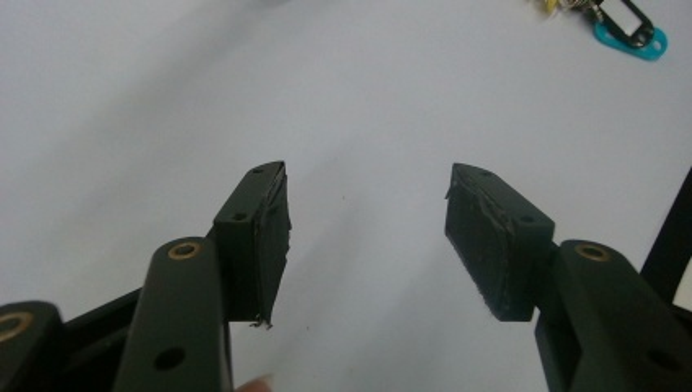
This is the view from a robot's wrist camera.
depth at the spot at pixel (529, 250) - 77 mm
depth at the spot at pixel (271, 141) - 174 mm
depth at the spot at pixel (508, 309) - 82 mm
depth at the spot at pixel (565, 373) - 65 mm
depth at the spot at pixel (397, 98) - 192 mm
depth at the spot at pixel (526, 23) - 224 mm
